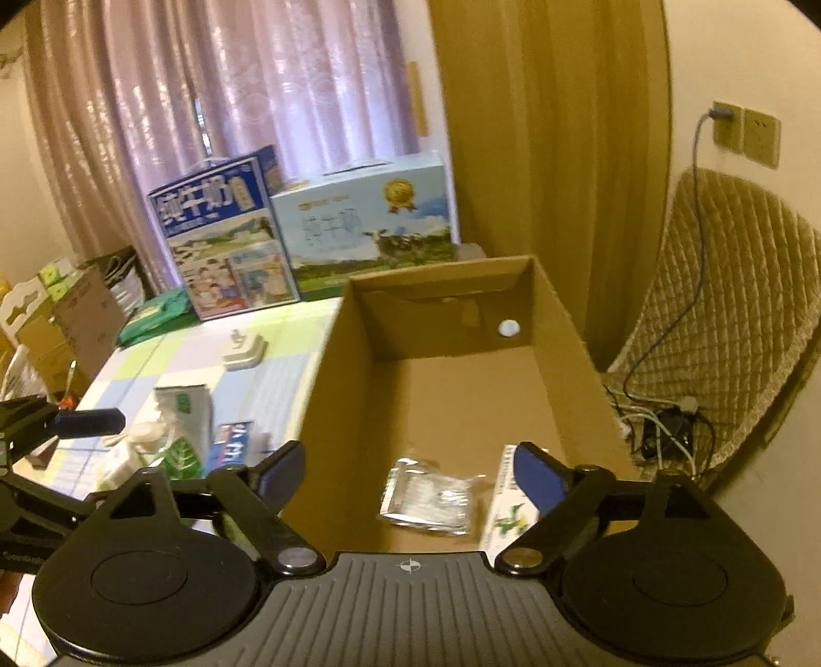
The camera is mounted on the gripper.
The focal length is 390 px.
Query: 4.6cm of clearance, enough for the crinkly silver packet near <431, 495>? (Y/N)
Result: N.
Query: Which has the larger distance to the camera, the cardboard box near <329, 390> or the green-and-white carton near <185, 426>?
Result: The green-and-white carton.
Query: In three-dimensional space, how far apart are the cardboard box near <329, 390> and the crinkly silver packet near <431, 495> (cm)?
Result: 13cm.
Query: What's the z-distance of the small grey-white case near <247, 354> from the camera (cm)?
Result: 54cm.
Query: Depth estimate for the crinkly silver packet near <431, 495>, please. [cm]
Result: 32cm.
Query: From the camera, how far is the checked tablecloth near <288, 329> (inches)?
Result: 24in.
